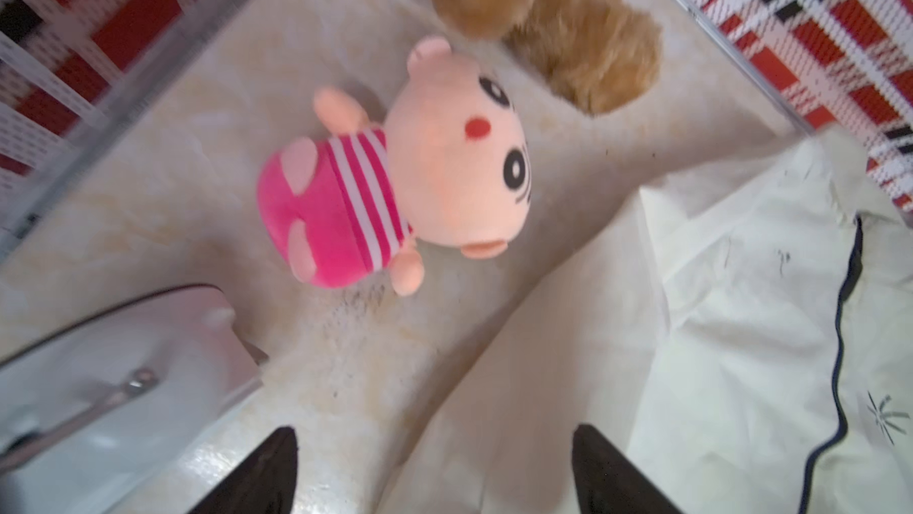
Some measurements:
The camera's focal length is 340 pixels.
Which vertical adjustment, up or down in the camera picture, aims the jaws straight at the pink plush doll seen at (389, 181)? up
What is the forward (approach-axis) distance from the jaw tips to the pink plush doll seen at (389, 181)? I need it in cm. 13 cm
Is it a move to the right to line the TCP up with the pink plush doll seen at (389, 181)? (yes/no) no
